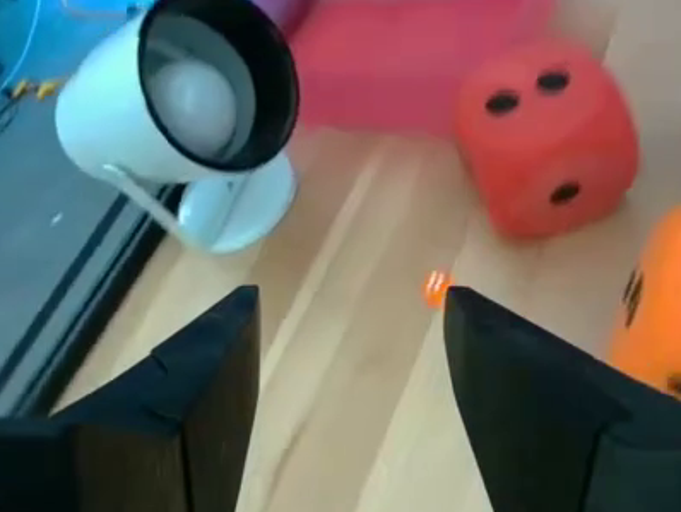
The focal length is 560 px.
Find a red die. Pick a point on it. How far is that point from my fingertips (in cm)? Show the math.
Where the fingertips would meet: at (347, 311), depth ≈ 11.0 cm
Red die: at (548, 134), depth ≈ 28.6 cm
Forward = object depth - fingertip depth = 28.6 - 11.0 = 17.6 cm
Right of the fingertips ≈ 12.0 cm
Down from the fingertips ≈ -6.1 cm
Total distance = √(forward² + right² + down²) = √(17.6² + 12.0² + (-6.1)²) = 22.2 cm
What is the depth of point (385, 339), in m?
0.337
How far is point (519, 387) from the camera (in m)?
0.076
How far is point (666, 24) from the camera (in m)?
0.404
